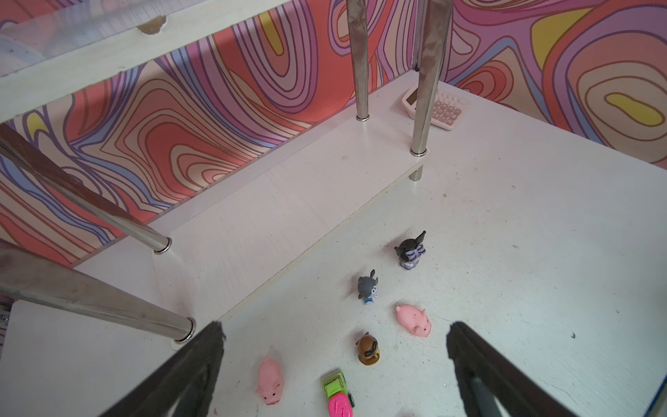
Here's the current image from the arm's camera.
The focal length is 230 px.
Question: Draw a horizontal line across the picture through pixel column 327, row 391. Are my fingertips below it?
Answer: No.

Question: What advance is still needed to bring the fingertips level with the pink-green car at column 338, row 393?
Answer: Approx. 9.1 centimetres.

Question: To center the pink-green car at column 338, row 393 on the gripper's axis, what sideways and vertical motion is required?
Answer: 0.5 centimetres right, 22.6 centimetres down.

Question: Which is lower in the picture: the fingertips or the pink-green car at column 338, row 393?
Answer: The pink-green car at column 338, row 393.

